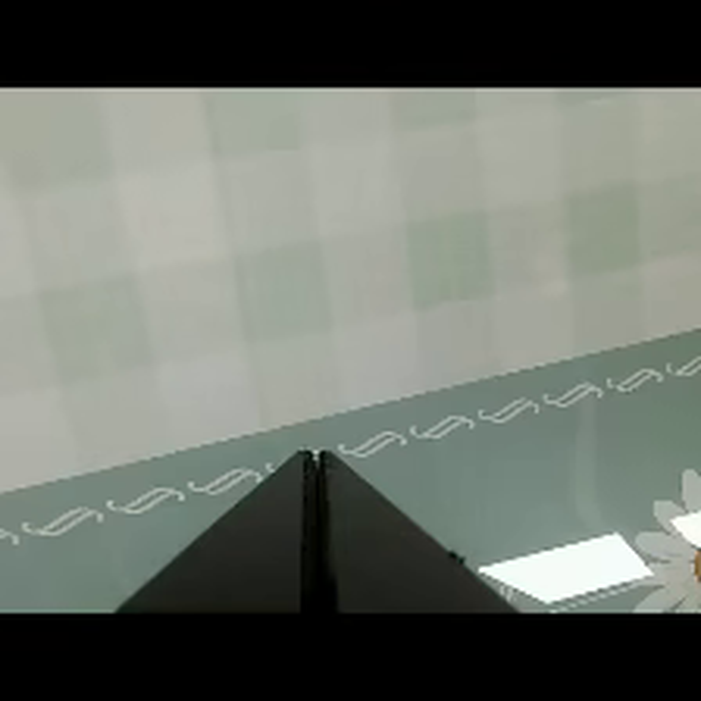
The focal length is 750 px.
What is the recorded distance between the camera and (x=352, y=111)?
12.33 inches

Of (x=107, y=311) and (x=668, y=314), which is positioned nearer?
(x=107, y=311)

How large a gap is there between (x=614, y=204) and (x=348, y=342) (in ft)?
0.469

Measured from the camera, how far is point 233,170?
0.306 m

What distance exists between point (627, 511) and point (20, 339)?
0.308 m

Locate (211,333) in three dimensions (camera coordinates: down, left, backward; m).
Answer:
(-0.012, 0.049, -0.317)

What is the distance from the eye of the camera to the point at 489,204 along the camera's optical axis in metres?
0.337

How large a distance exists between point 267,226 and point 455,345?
10.3 cm

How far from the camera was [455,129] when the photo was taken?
1.069ft

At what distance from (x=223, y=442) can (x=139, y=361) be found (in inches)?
2.02

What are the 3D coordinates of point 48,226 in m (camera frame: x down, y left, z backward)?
(-0.053, 0.108, -0.293)

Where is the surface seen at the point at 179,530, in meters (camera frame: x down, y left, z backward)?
(0.074, 0.065, -0.332)

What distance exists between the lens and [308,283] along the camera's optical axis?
32.4 centimetres

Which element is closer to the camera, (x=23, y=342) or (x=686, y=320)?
(x=23, y=342)

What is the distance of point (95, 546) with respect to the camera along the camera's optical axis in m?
0.323

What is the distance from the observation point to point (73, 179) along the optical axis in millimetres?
291

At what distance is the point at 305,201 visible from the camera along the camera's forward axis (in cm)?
31.6

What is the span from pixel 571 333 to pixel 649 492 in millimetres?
103

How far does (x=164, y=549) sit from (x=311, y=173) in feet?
0.574

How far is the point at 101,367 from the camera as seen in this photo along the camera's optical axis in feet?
1.013

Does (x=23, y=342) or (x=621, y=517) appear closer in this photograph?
(x=23, y=342)
